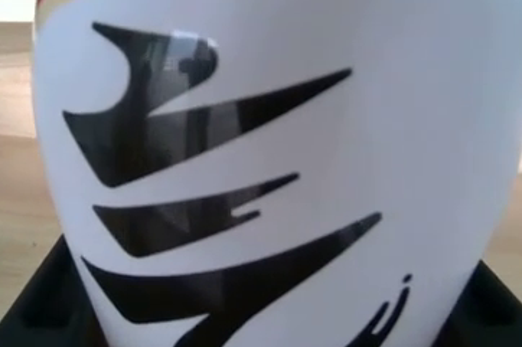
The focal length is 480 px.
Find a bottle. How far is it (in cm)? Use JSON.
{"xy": [284, 192], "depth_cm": 5.8}
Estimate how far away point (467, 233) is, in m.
0.067
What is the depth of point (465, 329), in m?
0.078
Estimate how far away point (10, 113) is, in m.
0.561
